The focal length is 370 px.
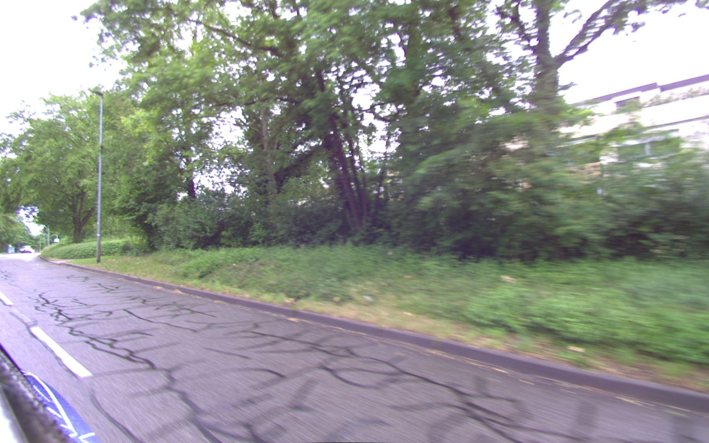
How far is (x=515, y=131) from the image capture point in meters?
7.09

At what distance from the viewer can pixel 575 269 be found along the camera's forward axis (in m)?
6.43

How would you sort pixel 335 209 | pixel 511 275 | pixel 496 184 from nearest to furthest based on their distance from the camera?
pixel 511 275 → pixel 496 184 → pixel 335 209

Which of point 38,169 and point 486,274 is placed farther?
point 38,169

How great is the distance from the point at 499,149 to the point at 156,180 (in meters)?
17.3

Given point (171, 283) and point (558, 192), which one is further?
point (171, 283)

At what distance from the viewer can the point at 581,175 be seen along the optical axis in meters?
5.75

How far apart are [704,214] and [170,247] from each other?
716 inches

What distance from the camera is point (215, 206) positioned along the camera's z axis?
1767 cm

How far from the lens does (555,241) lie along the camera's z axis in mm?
7255

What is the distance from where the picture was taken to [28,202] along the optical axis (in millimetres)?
26540

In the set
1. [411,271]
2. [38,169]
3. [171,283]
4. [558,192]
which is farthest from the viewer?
[38,169]

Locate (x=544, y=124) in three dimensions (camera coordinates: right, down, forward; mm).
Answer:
(4017, -1912, 7579)

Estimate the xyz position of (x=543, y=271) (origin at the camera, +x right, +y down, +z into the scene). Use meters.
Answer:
(3.66, 0.93, 6.92)

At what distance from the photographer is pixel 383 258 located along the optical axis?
9.49 metres

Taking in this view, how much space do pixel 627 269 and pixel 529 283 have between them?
5.59 ft

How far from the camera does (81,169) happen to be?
1135 inches

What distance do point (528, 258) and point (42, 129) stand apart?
3430 centimetres

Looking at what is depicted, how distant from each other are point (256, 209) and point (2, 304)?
11320 mm

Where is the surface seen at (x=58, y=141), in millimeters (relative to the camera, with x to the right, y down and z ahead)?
(-24023, -6345, 30420)

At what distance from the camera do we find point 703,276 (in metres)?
5.07

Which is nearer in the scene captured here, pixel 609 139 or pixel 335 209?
pixel 609 139

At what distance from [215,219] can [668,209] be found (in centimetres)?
1531
